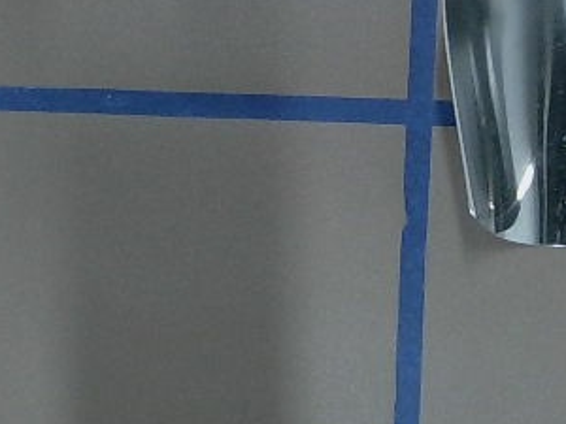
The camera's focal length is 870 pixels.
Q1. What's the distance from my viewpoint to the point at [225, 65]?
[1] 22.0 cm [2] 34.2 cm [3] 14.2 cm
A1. [2]

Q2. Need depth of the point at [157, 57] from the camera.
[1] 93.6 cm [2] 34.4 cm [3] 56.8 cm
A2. [2]

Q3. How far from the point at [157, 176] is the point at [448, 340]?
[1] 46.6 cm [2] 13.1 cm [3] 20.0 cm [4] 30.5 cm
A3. [2]

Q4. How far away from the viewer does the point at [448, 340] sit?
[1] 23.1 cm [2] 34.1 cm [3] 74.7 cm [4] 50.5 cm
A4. [2]

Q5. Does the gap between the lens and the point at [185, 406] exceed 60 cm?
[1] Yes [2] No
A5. [2]

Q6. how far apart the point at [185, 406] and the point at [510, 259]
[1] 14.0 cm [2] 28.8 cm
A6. [1]

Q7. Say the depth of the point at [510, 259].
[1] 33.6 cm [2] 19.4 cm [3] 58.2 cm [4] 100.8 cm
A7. [1]

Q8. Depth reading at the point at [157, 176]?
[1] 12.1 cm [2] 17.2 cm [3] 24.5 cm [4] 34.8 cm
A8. [4]

